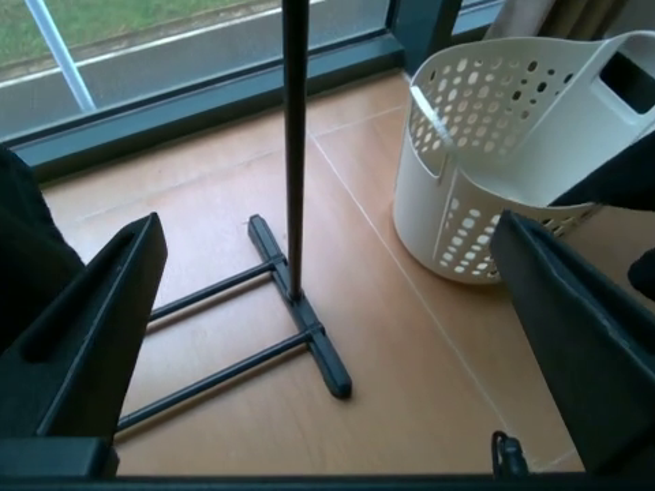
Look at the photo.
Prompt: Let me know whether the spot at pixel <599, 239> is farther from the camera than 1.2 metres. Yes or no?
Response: No

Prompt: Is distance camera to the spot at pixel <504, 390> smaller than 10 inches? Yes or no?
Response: No

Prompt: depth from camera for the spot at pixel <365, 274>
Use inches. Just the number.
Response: 33.5

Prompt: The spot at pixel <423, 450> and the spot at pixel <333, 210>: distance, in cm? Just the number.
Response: 47.8

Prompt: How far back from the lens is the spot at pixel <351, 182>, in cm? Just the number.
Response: 98.7

